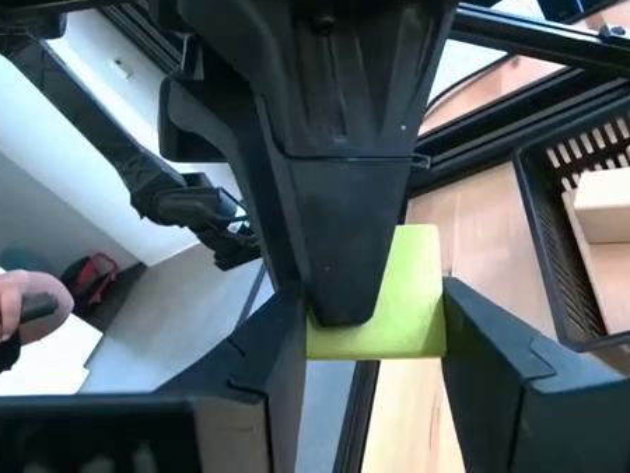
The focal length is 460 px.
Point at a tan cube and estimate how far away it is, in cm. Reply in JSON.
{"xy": [613, 209], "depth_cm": 23.5}
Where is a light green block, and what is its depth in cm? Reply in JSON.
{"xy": [402, 333], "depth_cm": 9.6}
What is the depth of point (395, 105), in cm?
8.8
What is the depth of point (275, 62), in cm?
8.2
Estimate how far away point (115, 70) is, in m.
2.581
